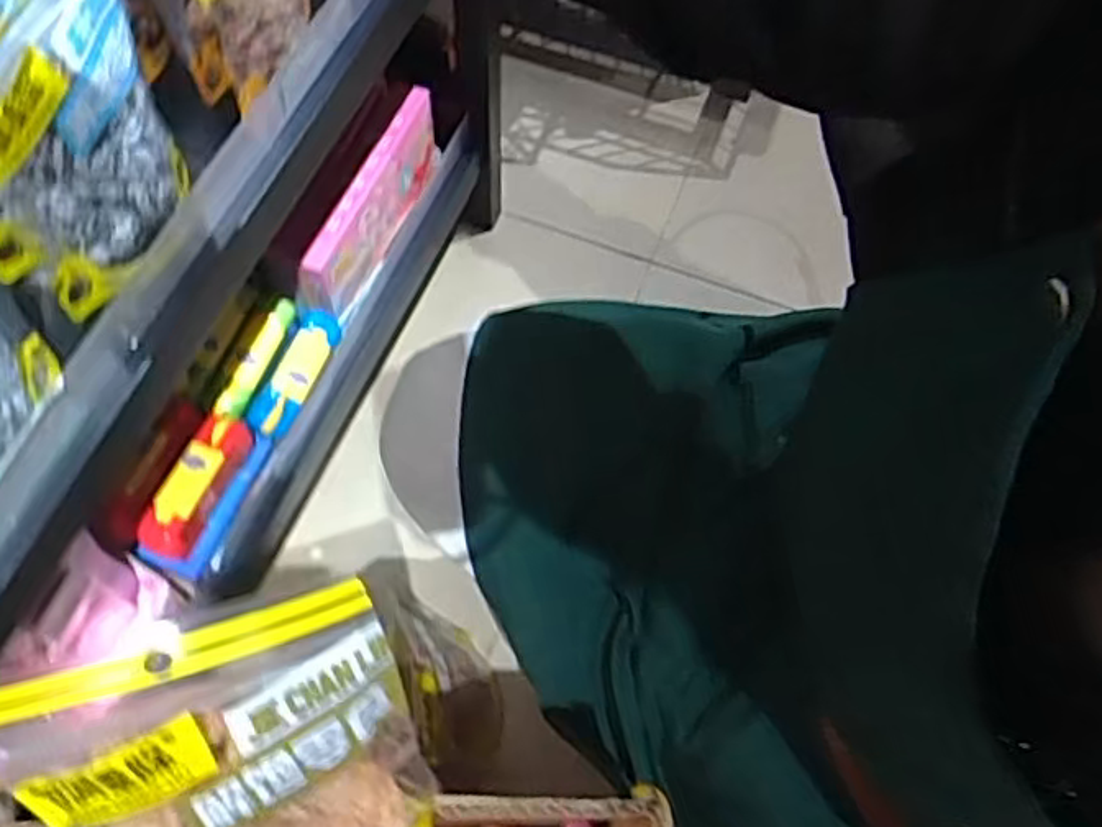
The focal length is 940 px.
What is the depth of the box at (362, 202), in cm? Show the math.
Edge pixels: (430, 92), (299, 303)
Actual size ~ 20.3 cm
Apparent size = sqrt((430 - 299)**2 + (303 - 92)**2) = 248 px
Depth = focal length * actual size / apparent size = 940 * 20.3 / 248 = 76.9 cm
